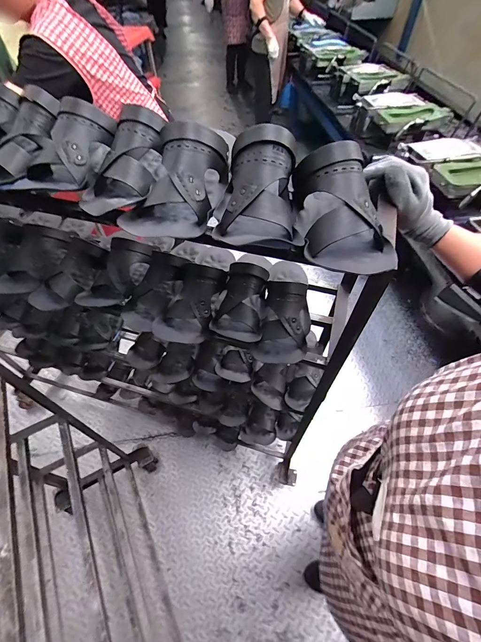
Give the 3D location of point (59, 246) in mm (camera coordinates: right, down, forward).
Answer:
(-451, -185, 761)

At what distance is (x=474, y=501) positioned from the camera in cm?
21.9

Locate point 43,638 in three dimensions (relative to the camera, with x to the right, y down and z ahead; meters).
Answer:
(-0.375, 0.604, 0.582)

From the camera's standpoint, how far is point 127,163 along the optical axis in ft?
1.413

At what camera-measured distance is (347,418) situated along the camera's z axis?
1.530 meters

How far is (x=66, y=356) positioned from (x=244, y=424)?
2.402 ft

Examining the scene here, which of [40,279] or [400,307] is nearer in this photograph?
[40,279]

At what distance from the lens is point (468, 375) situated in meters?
0.280

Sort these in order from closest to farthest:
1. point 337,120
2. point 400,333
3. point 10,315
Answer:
point 10,315
point 400,333
point 337,120

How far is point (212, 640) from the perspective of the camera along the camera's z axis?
1.036 metres

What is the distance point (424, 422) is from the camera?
28.9cm

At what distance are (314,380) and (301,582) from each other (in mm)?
884

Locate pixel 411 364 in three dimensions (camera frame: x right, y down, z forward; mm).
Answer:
(963, 242, 1724)

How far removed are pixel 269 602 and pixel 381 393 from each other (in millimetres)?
1022

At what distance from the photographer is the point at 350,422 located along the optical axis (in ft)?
4.988

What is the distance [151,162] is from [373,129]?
1.777 metres

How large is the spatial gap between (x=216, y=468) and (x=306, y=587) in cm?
53.0

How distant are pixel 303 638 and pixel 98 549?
801 mm

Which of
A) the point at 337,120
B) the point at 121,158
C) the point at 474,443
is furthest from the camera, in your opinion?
the point at 337,120

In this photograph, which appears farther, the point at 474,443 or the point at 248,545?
the point at 248,545

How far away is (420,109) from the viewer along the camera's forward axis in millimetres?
1831

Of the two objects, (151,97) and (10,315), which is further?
(151,97)

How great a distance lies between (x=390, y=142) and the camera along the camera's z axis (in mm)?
1891
